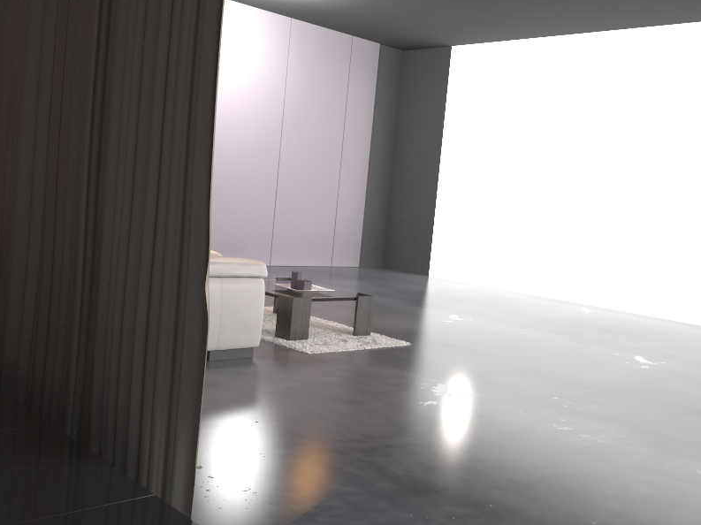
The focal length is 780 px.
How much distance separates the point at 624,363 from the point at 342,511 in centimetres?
341

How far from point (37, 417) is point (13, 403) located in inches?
5.7

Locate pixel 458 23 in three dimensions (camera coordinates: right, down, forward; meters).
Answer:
(1.22, -2.71, 8.79)

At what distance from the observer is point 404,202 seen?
10.7 m

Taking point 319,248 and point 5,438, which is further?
point 319,248

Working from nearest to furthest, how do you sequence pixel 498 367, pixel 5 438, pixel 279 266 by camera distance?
pixel 5 438 < pixel 498 367 < pixel 279 266

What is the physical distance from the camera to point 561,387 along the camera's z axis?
14.1 ft

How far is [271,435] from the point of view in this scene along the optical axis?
9.84 ft

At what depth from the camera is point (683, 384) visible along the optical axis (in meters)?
4.70

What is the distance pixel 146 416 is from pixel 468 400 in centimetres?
218

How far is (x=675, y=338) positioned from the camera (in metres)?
6.58

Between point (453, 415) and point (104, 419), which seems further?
point (453, 415)

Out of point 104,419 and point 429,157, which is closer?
point 104,419

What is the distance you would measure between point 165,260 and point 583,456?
6.55 ft

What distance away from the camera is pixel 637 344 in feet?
20.0

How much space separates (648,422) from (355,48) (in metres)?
7.41

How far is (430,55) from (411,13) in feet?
6.03

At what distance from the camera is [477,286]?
946 centimetres

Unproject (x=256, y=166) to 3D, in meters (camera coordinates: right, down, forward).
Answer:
(-1.11, -1.14, 9.28)

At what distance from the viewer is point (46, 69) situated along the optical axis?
7.98 feet

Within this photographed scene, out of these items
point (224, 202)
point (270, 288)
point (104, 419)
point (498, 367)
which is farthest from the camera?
point (224, 202)

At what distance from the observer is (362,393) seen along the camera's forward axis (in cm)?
376

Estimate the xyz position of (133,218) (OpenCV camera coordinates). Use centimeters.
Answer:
(-54, -11, 196)
